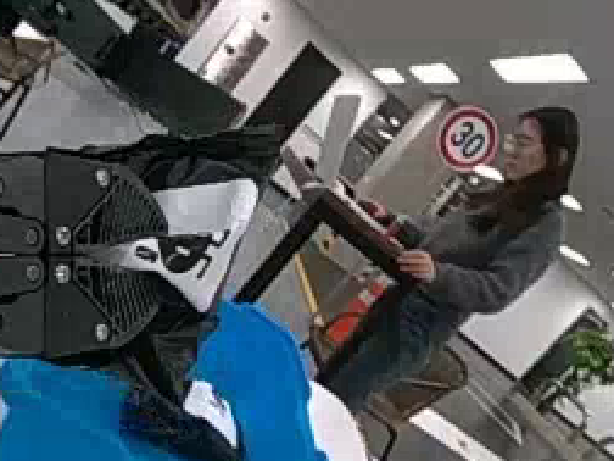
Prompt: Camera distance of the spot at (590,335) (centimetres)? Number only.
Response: 599

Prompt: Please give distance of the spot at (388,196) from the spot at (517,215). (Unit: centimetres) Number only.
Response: 408

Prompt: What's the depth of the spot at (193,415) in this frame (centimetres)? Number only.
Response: 41

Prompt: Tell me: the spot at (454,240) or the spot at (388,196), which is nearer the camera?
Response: spot at (454,240)

